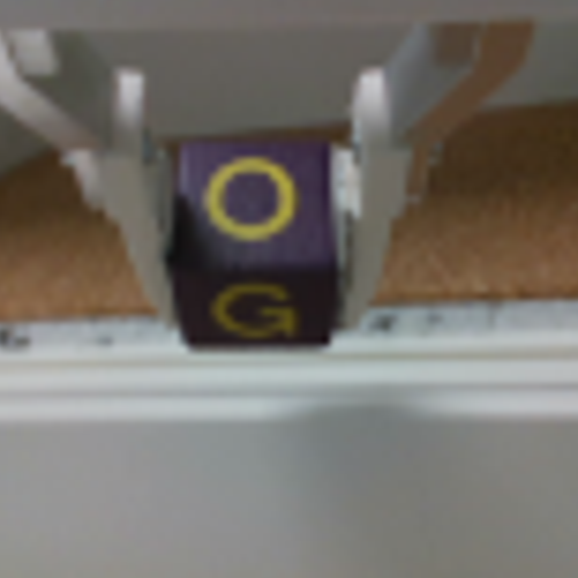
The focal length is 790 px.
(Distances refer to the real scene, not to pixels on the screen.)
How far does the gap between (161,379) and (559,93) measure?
13.12 inches

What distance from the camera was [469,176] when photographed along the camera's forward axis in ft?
1.168

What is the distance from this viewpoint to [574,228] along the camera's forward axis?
278 millimetres

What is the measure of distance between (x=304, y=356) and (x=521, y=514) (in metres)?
0.075

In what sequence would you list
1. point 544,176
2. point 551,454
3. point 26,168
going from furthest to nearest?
1. point 26,168
2. point 544,176
3. point 551,454

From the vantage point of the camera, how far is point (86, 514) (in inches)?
9.51

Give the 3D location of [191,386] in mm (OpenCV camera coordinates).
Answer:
(-29, 29, 235)

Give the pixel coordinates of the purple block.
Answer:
(266, 243)

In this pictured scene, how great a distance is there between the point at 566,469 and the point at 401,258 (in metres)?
0.092

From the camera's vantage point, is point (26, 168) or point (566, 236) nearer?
point (566, 236)

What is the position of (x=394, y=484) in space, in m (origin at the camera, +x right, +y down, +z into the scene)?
(0.030, 0.055, 0.223)

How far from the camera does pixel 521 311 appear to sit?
0.233 meters

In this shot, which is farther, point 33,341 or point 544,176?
point 544,176

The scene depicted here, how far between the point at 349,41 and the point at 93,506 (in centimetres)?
31.9

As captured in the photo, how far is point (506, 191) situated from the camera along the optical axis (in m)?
0.327

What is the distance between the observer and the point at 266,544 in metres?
0.233

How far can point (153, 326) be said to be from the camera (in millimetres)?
264

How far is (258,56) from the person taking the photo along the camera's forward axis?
47.2 cm
